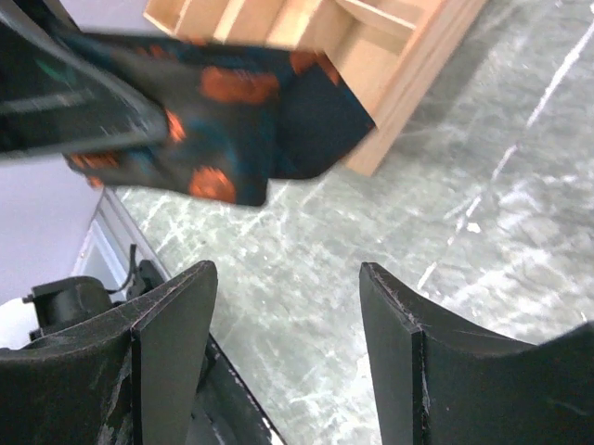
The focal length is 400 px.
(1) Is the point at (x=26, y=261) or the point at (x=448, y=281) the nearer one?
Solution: Looking at the point at (x=26, y=261) and the point at (x=448, y=281), the camera sits closer to the point at (x=448, y=281).
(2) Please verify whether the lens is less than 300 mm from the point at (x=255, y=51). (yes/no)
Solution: Yes.
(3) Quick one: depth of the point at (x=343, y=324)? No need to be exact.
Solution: The distance between the lens and the point at (x=343, y=324) is 346 mm.
